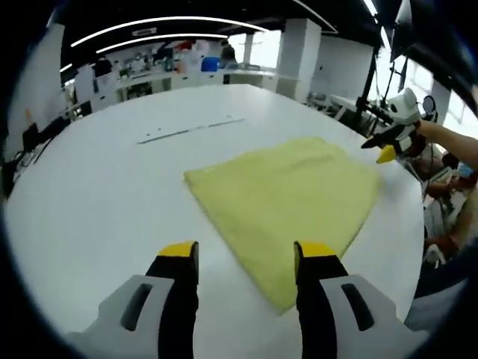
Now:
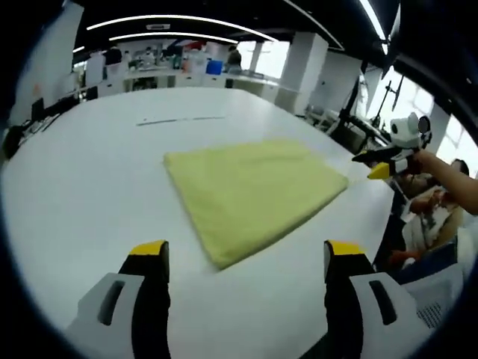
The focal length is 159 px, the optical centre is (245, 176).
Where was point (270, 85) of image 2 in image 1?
[269, 76]
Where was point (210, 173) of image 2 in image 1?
[257, 206]
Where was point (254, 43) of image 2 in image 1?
[244, 35]
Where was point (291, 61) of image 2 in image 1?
[286, 50]
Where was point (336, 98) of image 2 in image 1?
[337, 82]
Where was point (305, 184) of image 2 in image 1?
[355, 197]
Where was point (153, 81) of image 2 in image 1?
[147, 87]
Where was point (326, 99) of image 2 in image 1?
[327, 85]
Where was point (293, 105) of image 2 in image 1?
[295, 94]
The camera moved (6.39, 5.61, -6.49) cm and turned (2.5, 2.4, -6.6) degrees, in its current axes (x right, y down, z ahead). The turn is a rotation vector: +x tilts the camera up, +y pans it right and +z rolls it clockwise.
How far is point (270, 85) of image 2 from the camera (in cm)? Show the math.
Same point in image 1: (269, 76)
Lens distortion: too large to triangulate
Estimated depth: about 272.9 cm
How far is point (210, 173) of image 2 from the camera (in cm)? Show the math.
Same point in image 1: (257, 206)
Lens distortion: small
Without the rotation = (257, 206) rotated by (-2.5, -2.4, 6.6) degrees = (246, 214)
Parallax in y = 214 - 173 = 41 px
Pixels from centre = 214 - 176 = 38 px
Depth = (focal length * move down - pixels from centre * move ahead) / parallax = (159 * 5.61 - 38 * (-6.49)) / 41 = (891.99 - (-246.62)) / 41 = 1138.61 / 41 = 27.8 cm
